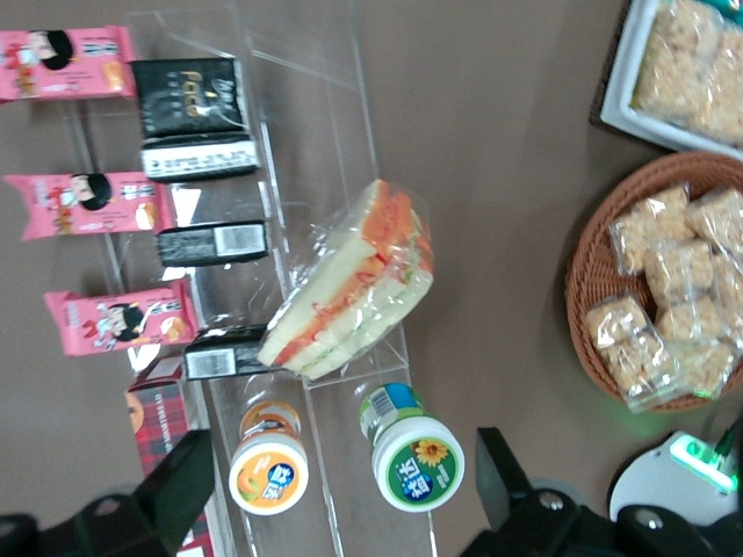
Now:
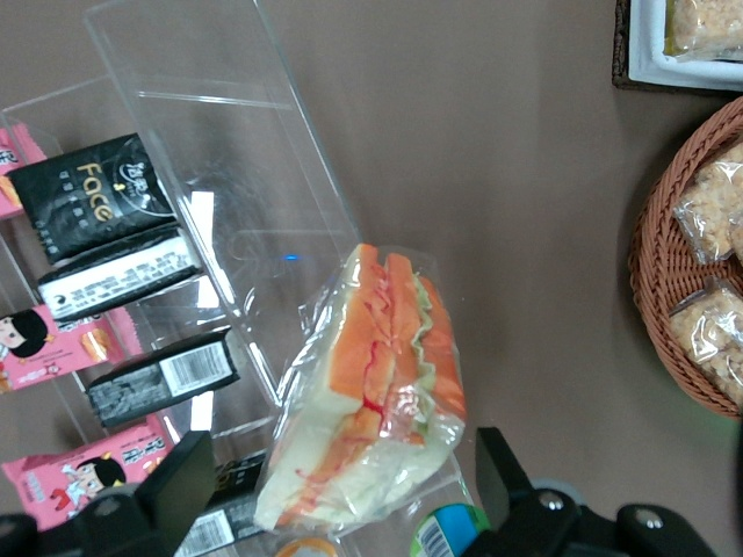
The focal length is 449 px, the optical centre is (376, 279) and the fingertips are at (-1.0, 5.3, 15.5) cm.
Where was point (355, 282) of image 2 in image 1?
[375, 198]
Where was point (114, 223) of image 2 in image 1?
[199, 120]
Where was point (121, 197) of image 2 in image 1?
[209, 102]
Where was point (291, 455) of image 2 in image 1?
[313, 290]
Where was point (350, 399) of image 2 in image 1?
[371, 247]
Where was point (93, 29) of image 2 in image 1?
out of view
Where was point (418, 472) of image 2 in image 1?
[388, 318]
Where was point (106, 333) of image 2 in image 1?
[157, 209]
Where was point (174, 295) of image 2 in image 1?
[225, 190]
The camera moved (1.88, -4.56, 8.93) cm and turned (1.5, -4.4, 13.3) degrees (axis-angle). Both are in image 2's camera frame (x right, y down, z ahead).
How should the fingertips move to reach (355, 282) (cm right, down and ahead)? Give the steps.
Same point in image 1: (375, 198)
Lens distortion: small
With the camera's turn undone = (375, 198) rotated by (-1.5, 4.4, -13.3) degrees = (392, 208)
Shift in y = 208 - 282 = -74 px
Pixels from centre = 208 - 279 = -71 px
Depth = (focal length * move down - pixels from centre * move ahead) / shift = (449 * (-4.56) - (-71) * 8.93) / (-74) = (-2047.44 - (-634.03)) / (-74) = -1413.41 / (-74) = 19.1 cm
Right of the camera = (x - centre x) * depth / focal length = (355 - 376) * 19.1 / 449 = -0.9 cm
Down from the camera = (y - centre y) * depth / focal length = (282 - 279) * 19.1 / 449 = 0.1 cm
From the fingertips = (right, down, depth) - fingertips = (-0.9, 0.1, 19.1) - (-1.0, 5.3, 15.5) = (0.1, -5.2, 3.6) cm
Between the fingers? no
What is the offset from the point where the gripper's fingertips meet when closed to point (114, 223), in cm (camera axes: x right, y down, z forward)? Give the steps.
Same point in image 1: (199, 120)
Lens distortion: small
With the camera's turn undone = (199, 120) rotated by (-1.5, 4.4, -13.3) degrees = (210, 177)
Shift in x = 210 - 114 = 96 px
Pixels from centre = 210 - 376 = -166 px
Depth = (focal length * move right - pixels from centre * move ahead) / shift = (449 * 1.88 - (-166) * 8.93) / 96 = (844.12 - (-1482.38)) / 96 = 2326.5 / 96 = 24.2 cm
Right of the camera ≈ -14.3 cm
Down from the camera ≈ -3.1 cm
From the fingertips = (right, down, depth) - fingertips = (-14.3, -3.1, 24.2) - (-1.0, 5.3, 15.5) = (-13.3, -8.4, 8.7) cm
Between the fingers? no
